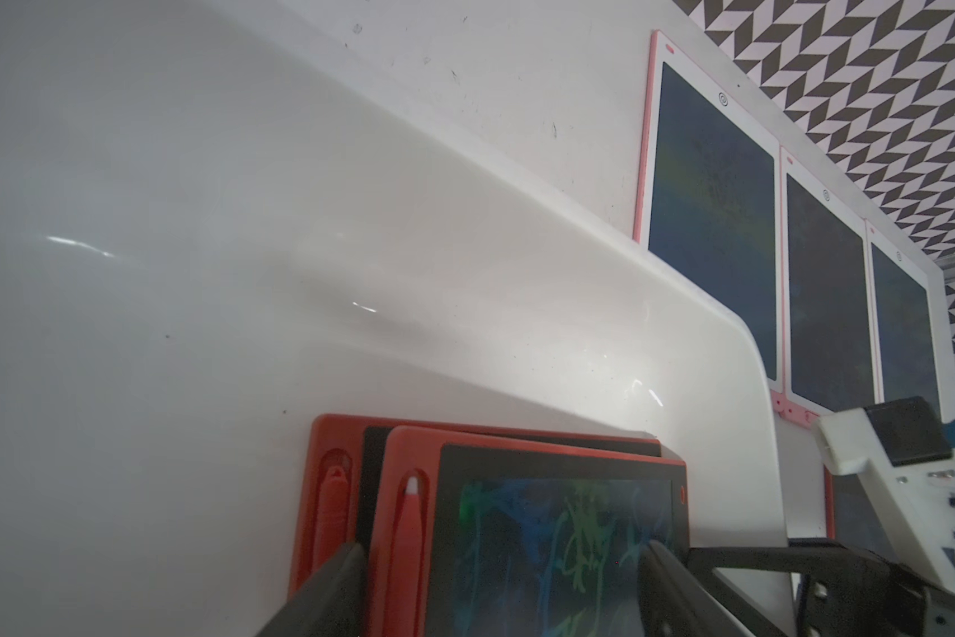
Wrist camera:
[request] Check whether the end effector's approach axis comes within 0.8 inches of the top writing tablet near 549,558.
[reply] no
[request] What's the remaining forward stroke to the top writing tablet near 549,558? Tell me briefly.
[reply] Roughly 0.8 inches.
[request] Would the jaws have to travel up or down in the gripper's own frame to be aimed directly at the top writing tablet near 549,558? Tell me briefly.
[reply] You'd move down.
